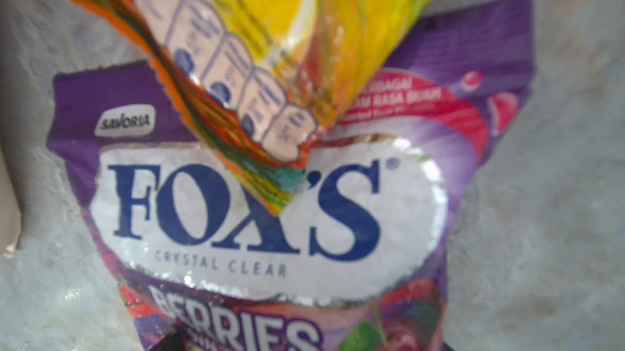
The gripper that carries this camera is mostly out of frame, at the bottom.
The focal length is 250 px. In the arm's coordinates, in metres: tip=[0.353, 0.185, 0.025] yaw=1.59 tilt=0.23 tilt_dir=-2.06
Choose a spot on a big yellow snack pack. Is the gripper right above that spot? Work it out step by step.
Big yellow snack pack: pixel (240, 52)
Going straight down, the gripper lands at: (305, 323)
Offset right in the picture ≈ -0.007 m
Offset up in the picture ≈ 0.089 m
Picture right, in the arm's axes = (cos(yaw), sin(yaw)) = (cos(1.59), sin(1.59)) = (-0.019, 1.000)
Picture up, in the arm's axes = (-sin(yaw), cos(yaw)) = (-1.000, -0.019)
Move = offset right × picture right + offset up × picture up = -0.007 × (-0.019, 1.000) + 0.089 × (-1.000, -0.019) = (-0.089, -0.009) m
New position = tip + move = (0.353, 0.185) + (-0.089, -0.009) = (0.264, 0.176) m
Length of the move = √((-0.089)² + (-0.009)²) = 0.089 m
Lined up (within 0.02 m)? 0.089 ≥ 0.02, so no
